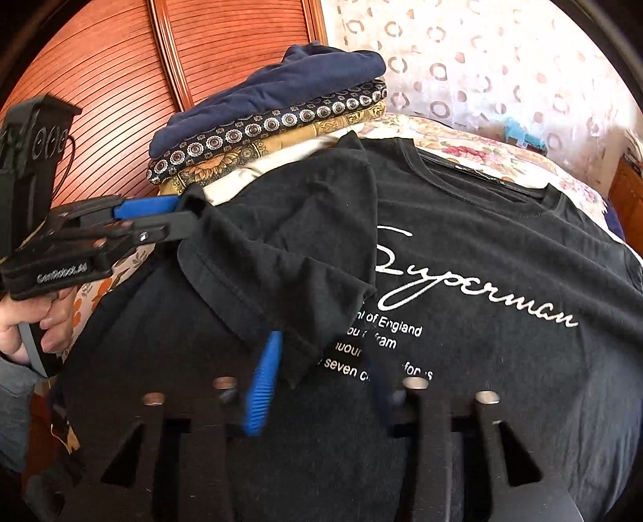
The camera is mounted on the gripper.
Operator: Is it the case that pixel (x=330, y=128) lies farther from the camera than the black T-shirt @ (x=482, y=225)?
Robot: Yes
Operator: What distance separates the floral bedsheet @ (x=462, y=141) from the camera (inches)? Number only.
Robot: 32.6
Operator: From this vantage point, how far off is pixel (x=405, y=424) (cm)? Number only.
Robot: 6.3
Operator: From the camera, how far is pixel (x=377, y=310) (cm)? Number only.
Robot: 12.6
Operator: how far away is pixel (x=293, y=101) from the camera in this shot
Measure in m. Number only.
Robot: 0.230
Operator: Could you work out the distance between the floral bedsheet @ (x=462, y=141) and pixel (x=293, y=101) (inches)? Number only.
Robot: 37.5
